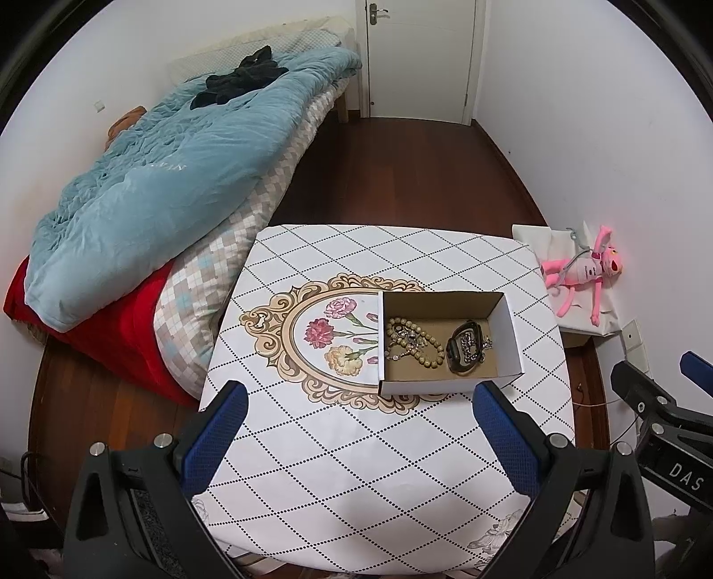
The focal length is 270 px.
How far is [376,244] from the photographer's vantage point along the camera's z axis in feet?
1.615

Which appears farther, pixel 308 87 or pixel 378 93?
pixel 378 93

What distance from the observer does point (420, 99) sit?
67.92 inches

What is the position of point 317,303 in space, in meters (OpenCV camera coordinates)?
(-0.065, 0.001, 0.430)

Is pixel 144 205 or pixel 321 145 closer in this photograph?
pixel 144 205

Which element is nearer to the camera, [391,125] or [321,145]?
[321,145]

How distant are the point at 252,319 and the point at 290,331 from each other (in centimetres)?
7.2

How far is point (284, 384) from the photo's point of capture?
36.0cm

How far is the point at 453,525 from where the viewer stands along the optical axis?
245mm

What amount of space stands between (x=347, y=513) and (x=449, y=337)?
0.284m

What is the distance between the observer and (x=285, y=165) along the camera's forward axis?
2.303 feet

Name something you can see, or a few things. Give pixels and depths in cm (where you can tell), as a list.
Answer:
- open cardboard box (506,338): 33.3 cm
- teal duvet (169,177): 38.9 cm
- black watch (463,351): 37.1 cm
- closed door (419,58)
- white diamond-patterned table (356,454): 30.8 cm
- red blanket (111,329)

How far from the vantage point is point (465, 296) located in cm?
35.3

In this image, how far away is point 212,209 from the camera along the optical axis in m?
0.460

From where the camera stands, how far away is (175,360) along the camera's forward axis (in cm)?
39.1

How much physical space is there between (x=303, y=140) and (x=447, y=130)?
1554 mm

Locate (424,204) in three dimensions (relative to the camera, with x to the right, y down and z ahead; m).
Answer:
(0.320, -0.478, 1.246)

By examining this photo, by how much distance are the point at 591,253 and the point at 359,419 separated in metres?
0.899
